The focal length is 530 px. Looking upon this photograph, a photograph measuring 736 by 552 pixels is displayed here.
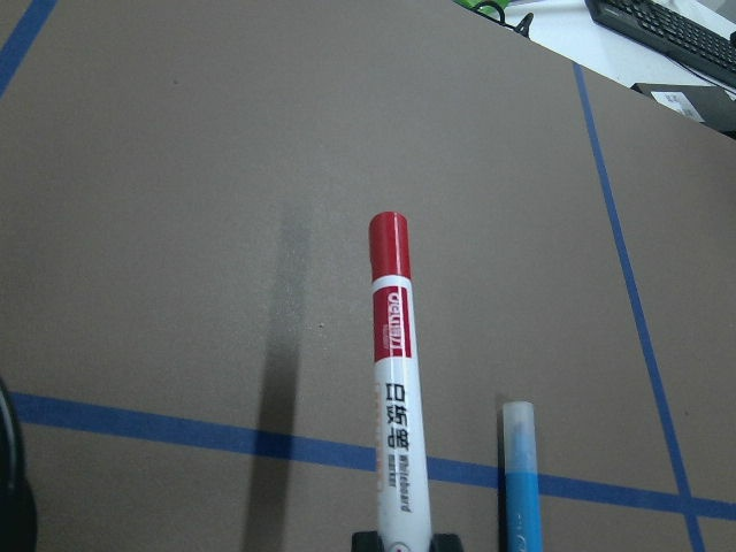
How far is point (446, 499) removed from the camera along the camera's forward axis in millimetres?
240

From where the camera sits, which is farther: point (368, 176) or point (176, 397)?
point (368, 176)

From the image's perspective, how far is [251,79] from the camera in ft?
1.04

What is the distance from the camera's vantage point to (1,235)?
0.21 m

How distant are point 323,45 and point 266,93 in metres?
0.07

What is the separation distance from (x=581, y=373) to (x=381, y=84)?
227mm

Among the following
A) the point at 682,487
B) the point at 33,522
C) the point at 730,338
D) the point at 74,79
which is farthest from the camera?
the point at 730,338

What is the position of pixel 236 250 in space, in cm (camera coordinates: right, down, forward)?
(-6.3, -1.4, 25.6)

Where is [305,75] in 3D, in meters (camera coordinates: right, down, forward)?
(-0.040, -0.129, 0.338)

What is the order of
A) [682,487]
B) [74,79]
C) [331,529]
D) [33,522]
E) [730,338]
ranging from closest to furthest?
[33,522] < [331,529] < [74,79] < [682,487] < [730,338]

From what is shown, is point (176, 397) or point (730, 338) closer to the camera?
point (176, 397)

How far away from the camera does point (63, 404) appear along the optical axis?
0.20m

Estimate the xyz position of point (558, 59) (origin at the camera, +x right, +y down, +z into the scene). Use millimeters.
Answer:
(176, -203, 494)

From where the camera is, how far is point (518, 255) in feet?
1.11

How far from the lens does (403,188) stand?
0.33 metres

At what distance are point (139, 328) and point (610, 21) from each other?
896 millimetres

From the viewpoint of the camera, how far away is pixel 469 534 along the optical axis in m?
0.24

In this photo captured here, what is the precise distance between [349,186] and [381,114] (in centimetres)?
7.2

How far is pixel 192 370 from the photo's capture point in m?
0.22

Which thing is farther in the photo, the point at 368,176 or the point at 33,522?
the point at 368,176

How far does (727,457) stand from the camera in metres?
0.33

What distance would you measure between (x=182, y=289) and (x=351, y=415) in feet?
0.31

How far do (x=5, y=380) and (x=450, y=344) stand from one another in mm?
197
